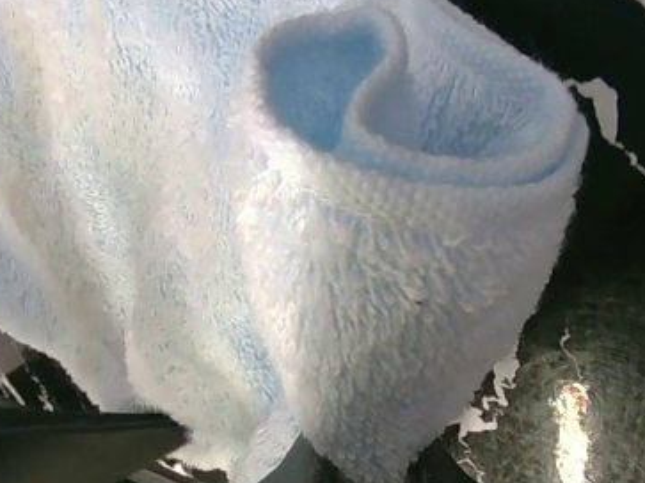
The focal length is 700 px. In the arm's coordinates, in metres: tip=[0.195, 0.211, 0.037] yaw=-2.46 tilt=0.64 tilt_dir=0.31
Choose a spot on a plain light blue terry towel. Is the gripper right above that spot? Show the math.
Plain light blue terry towel: pixel (196, 148)
Going straight down, the gripper lands at: (439, 357)
Gap right in the picture ≈ -0.053 m
Gap up in the picture ≈ 0.047 m
Picture right, in the arm's axes = (cos(yaw), sin(yaw)) = (cos(-2.46), sin(-2.46)) = (-0.777, -0.630)
Picture up, in the arm's axes = (-sin(yaw), cos(yaw)) = (0.630, -0.777)
Move = gap right · picture right + gap up · picture up = -0.053 · (-0.777, -0.630) + 0.047 · (0.630, -0.777) = (0.071, -0.003) m
Target = tip + move = (0.195, 0.211) + (0.071, -0.003) = (0.266, 0.208) m
Length of the move = √(0.071² + (-0.003)²) = 0.071 m
Lined up (within 0.02 m)? 0.071 ≥ 0.02, so no
